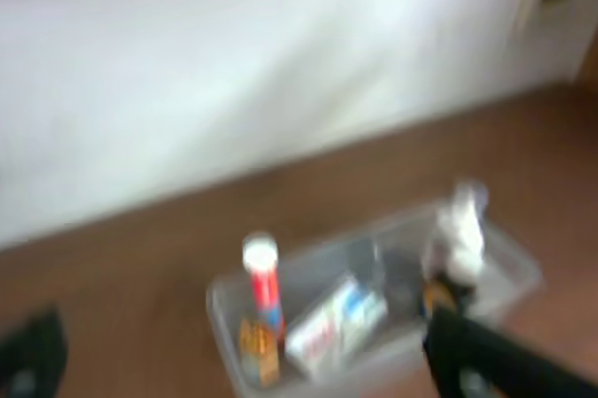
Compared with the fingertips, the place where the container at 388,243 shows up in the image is higher.
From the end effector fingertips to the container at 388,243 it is 402mm.
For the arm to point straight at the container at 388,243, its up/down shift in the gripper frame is 186mm down.
